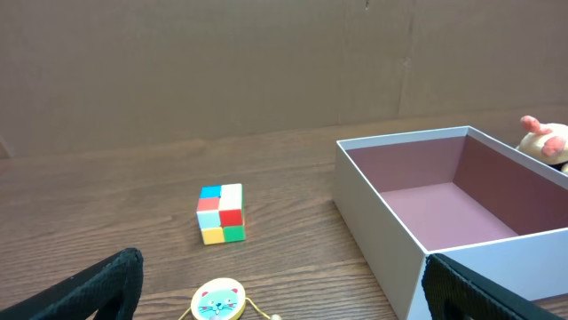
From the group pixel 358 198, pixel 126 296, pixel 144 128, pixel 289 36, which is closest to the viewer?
pixel 126 296

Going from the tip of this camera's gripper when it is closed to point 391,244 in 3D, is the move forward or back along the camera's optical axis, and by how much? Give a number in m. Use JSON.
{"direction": "forward", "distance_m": 0.150}

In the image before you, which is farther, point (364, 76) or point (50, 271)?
point (364, 76)

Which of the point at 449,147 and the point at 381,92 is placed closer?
the point at 449,147

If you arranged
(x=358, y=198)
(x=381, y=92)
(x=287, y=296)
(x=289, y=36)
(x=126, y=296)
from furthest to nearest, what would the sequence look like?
(x=381, y=92)
(x=289, y=36)
(x=358, y=198)
(x=287, y=296)
(x=126, y=296)

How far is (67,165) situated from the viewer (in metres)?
0.523

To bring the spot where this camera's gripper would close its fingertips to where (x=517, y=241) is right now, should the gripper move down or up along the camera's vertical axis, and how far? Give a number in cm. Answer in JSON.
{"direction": "down", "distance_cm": 2.4}

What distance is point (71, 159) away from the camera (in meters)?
0.543

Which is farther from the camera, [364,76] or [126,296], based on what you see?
[364,76]

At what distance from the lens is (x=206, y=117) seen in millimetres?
581

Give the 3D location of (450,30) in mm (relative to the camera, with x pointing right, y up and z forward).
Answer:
(339, 267, 585)

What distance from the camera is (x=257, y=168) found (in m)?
0.488

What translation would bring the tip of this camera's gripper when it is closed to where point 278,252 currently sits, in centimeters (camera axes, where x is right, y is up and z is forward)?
(-0.7, -6.9, 23.1)

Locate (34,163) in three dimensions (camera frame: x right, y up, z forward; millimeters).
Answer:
(-473, -4, 538)

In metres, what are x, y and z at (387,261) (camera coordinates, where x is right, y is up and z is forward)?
(0.092, -0.090, 0.258)

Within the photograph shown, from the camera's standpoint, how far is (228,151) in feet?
1.800

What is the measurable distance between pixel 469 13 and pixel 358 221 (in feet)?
1.747

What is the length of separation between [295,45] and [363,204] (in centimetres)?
36.6

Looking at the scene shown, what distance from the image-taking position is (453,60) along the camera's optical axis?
24.26 inches

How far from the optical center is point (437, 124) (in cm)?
63.0

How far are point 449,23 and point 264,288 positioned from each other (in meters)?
0.611

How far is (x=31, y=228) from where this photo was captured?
377 millimetres

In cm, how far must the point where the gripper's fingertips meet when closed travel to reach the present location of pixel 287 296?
20.6

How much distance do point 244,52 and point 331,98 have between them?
0.200 m

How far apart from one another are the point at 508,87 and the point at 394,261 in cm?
66.2

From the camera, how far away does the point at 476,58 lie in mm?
624
